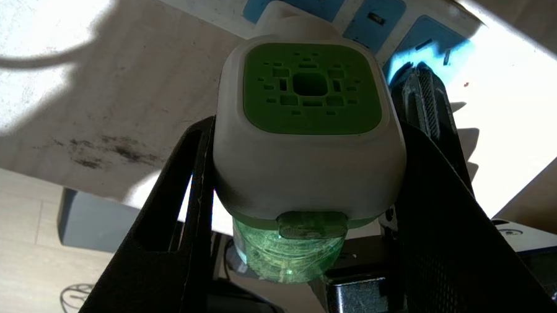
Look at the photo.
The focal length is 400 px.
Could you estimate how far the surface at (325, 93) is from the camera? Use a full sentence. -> The z-distance from the camera to the surface at (325, 93) is 107 mm.
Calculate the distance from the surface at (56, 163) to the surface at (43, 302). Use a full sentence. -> The actual distance between the surface at (56, 163) and the surface at (43, 302) is close to 1555 mm.
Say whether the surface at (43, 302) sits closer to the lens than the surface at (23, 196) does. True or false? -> false
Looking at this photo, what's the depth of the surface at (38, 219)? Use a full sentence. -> The photo places the surface at (38, 219) at a depth of 1279 mm.
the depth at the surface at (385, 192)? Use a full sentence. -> Measured from the camera, the surface at (385, 192) is 106 mm away.
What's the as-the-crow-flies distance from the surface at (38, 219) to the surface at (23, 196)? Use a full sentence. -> Measured point to point, the surface at (38, 219) and the surface at (23, 196) are 105 mm apart.
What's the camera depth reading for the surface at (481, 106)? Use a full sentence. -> From where the picture was taken, the surface at (481, 106) is about 245 mm away.
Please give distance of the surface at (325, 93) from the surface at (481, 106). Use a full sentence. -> In the real scene, the surface at (325, 93) and the surface at (481, 106) are separated by 178 mm, point to point.
